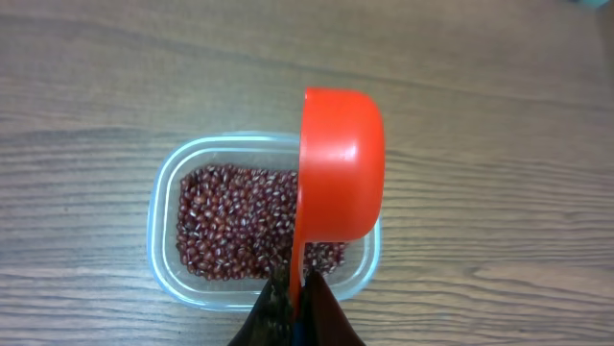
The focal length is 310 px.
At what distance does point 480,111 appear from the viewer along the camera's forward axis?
1.189 ft

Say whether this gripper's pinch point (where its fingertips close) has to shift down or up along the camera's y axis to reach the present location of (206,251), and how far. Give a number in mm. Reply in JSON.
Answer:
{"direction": "down", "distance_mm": 25}

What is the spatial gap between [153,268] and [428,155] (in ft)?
0.917

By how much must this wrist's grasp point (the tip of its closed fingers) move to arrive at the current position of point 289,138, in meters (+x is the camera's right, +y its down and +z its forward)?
(-0.011, -0.059, 0.132)

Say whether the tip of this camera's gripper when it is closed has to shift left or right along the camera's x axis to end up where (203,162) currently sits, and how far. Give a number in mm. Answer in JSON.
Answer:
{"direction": "left", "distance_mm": 76}

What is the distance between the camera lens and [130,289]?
24.9 cm

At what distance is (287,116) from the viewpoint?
30.9 centimetres

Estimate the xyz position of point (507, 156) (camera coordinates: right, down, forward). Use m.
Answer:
(0.234, -0.018, 0.357)

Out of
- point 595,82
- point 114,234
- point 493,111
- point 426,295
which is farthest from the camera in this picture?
point 595,82

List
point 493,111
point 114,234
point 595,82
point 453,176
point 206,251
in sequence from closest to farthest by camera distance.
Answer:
1. point 206,251
2. point 114,234
3. point 453,176
4. point 493,111
5. point 595,82

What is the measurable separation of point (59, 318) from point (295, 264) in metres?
0.251

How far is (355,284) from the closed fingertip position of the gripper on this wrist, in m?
0.134

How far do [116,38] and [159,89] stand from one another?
0.210ft

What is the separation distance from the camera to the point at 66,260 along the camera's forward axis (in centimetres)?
24.4

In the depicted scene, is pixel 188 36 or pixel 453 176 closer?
pixel 188 36

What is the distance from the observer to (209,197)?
0.243 meters

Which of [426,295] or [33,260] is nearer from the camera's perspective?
[33,260]

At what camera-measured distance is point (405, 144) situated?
0.332 m

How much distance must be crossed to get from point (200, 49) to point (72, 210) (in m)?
0.183

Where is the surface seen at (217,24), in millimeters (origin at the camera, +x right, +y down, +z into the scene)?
(-89, -149, 315)

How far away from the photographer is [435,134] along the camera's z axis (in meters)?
0.342

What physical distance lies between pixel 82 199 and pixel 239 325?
0.167 m

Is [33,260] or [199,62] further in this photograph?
[199,62]

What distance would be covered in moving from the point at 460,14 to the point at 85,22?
416 mm

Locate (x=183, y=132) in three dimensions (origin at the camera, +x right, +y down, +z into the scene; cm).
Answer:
(-11.1, -3.6, 28.5)

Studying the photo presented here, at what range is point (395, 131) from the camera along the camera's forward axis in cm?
33.3

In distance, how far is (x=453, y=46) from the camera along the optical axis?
1.230ft
